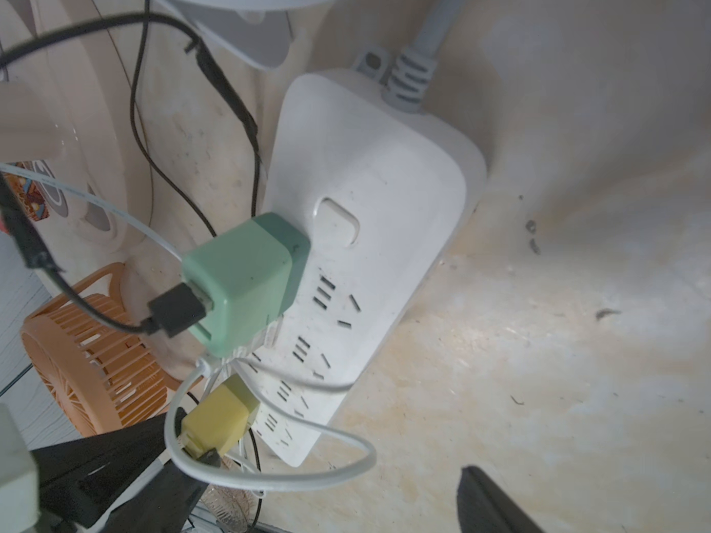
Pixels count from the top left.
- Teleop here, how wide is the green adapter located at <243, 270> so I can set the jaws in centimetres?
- 4.5 cm
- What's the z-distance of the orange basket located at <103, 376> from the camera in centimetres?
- 27.6 cm
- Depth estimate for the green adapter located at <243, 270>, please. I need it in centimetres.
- 12.1 cm
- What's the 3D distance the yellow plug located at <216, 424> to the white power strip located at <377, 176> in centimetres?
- 15.9 cm
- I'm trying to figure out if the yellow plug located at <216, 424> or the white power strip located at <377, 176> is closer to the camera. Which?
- the white power strip
